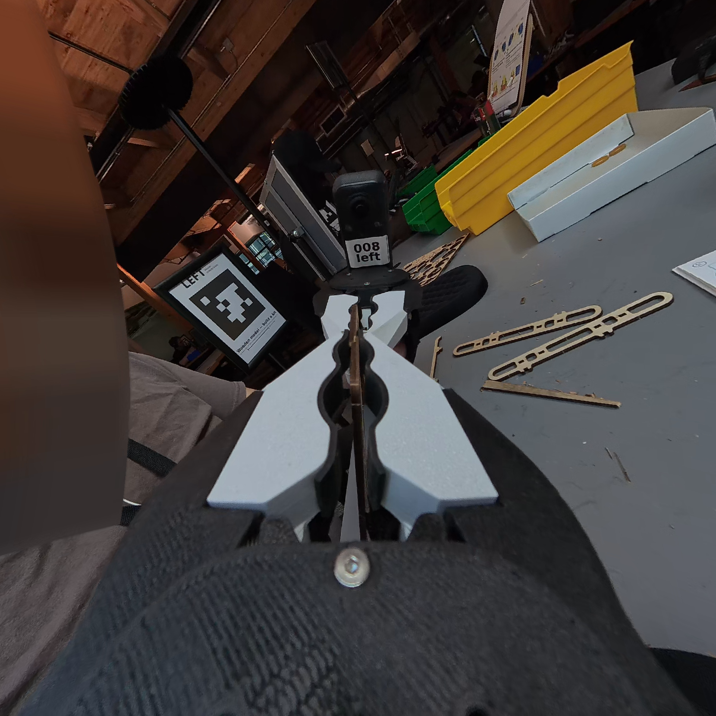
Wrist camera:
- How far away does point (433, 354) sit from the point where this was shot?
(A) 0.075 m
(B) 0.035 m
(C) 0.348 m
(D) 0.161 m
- C
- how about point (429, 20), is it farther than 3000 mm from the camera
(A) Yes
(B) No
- A
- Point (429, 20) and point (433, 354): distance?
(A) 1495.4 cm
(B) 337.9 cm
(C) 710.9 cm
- C
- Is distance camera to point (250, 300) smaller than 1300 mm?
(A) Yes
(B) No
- A
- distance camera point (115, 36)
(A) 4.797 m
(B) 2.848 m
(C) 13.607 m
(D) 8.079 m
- B
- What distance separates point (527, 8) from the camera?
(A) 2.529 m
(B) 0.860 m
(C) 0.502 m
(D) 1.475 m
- B
